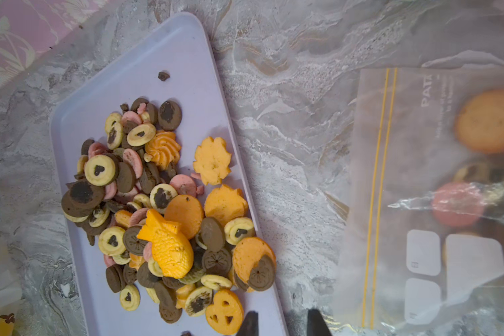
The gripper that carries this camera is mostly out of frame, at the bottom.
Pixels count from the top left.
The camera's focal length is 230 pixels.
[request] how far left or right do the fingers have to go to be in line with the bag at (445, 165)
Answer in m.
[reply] Looks like 0.123 meters to the right.
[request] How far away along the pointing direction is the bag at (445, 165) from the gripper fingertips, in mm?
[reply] Estimated 100 millimeters.
